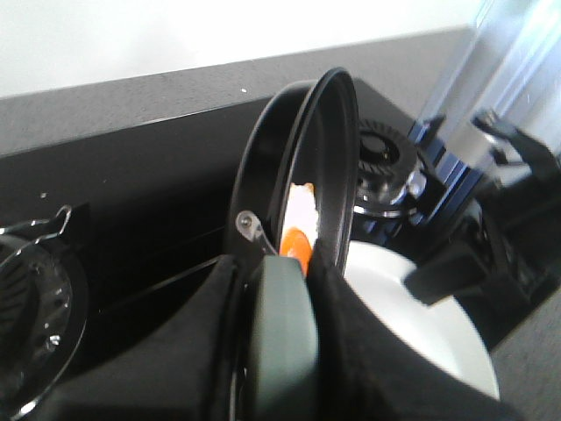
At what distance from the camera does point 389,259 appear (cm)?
Roughly 35.8 centimeters.
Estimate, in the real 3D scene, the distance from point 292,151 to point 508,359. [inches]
Roughly 13.8 inches.
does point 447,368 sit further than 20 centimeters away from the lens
Yep.
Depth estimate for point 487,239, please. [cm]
Roughly 28.2 centimeters.
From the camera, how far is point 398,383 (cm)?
Roughly 6.4 centimeters.
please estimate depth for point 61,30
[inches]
Roughly 18.8 inches.
